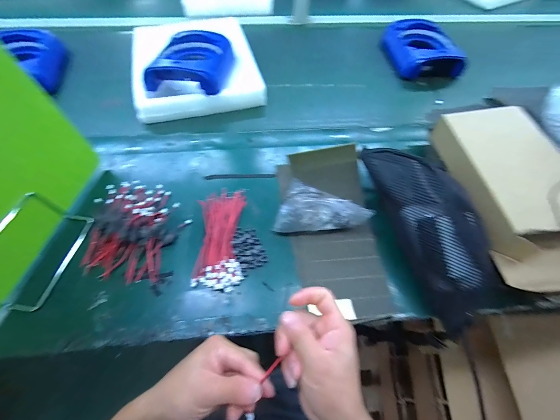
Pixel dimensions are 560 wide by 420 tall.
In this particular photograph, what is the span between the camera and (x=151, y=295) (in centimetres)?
34.2

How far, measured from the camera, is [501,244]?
0.314 m

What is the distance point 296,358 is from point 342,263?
0.181m

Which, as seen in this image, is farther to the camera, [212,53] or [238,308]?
[212,53]

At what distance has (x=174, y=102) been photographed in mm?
498

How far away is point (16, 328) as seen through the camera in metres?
0.312

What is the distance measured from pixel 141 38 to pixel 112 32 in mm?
129

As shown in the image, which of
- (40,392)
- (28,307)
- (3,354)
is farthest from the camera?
(40,392)

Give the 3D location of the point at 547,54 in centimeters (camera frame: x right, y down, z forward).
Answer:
(83.3, -48.4, 74.3)

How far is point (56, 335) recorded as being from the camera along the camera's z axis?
12.28 inches

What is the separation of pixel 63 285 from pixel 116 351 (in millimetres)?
739

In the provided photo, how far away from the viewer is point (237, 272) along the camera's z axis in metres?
0.358

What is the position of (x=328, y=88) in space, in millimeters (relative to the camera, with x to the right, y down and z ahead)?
(128, -321, 627)

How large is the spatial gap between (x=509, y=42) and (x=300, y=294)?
108.1 centimetres

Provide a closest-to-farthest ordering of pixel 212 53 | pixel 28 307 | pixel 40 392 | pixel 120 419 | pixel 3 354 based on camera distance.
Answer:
pixel 120 419 → pixel 3 354 → pixel 28 307 → pixel 212 53 → pixel 40 392

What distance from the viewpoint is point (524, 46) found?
29.57 inches

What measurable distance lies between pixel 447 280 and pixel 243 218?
32.1 cm

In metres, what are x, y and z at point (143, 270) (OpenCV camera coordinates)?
(-0.206, 0.092, 0.360)

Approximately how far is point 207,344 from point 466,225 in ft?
1.173

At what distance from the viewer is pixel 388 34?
693 millimetres

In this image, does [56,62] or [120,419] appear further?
[56,62]

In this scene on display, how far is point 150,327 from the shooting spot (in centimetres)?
32.2

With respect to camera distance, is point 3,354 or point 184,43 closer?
point 3,354
